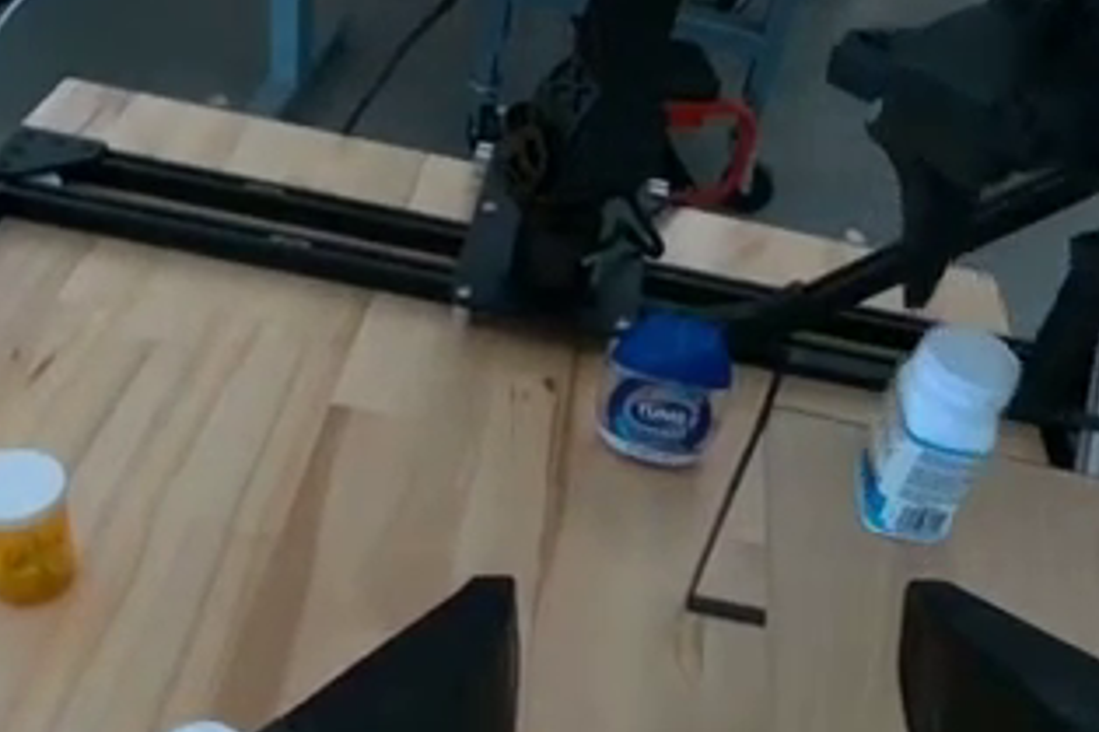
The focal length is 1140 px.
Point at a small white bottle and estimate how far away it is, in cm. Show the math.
Pixel: (946, 401)
Endpoints: (889, 534), (979, 332)
Span in the image = sqrt((979 - 889)^2 + (534 - 332)^2) = 221 px
True span ≈ 9.1 cm
Depth = focal length * true span / span in the image = 1140 * 9.1 / 221 = 46.9 cm
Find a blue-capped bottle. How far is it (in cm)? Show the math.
Pixel: (666, 387)
Endpoints: (651, 463), (680, 316)
Span in the image = sqrt((680 - 651)^2 + (463 - 316)^2) = 150 px
True span ≈ 9.2 cm
Depth = focal length * true span / span in the image = 1140 * 9.2 / 150 = 69.9 cm
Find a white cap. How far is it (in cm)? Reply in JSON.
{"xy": [12, 481], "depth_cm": 51.4}
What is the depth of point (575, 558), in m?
0.64
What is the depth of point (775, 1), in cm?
251.2
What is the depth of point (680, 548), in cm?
66.0
